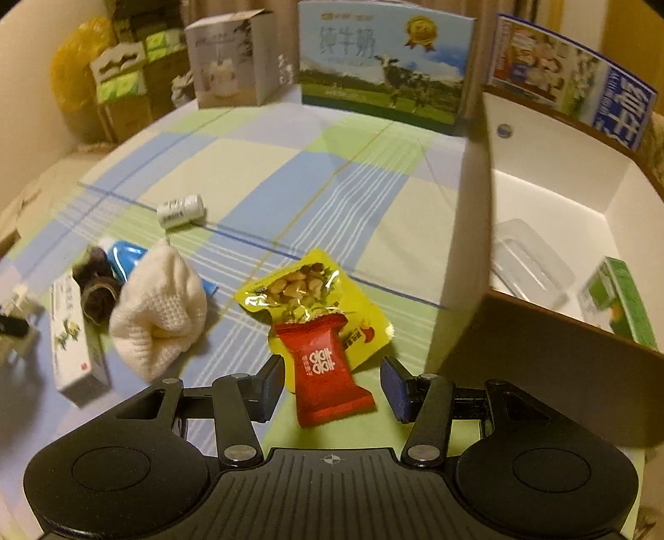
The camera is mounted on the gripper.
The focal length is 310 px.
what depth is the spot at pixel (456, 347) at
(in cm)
12.6
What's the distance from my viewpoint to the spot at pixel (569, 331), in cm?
9.1
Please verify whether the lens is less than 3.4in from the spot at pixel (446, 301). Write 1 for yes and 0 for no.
0
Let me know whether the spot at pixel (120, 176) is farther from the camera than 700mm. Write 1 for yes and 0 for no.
0
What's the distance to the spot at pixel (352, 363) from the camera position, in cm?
19.5
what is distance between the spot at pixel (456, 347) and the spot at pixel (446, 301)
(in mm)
85
